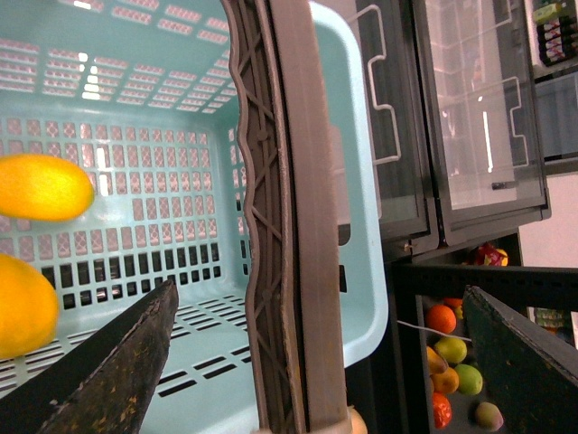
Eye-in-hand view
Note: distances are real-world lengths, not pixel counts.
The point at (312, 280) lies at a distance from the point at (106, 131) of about 33.6cm.
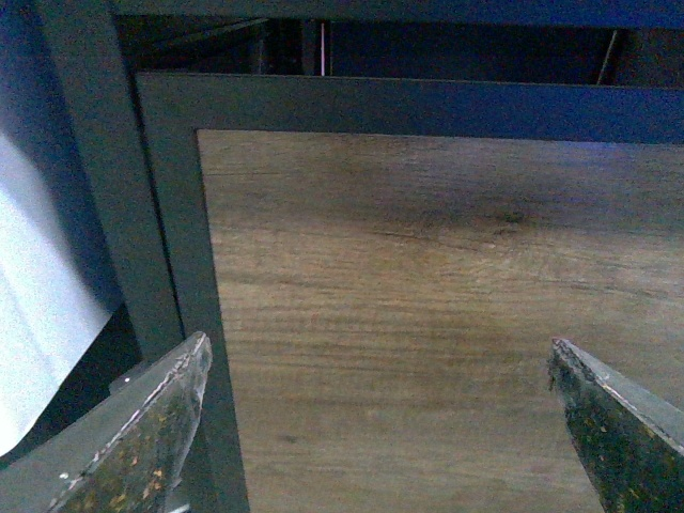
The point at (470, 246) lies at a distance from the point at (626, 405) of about 18.5cm.
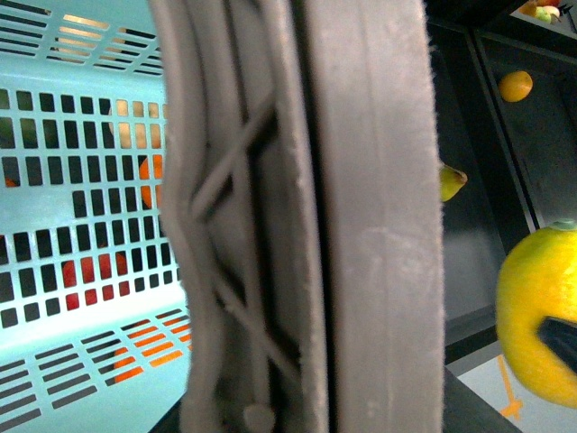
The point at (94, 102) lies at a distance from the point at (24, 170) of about 7.1cm.
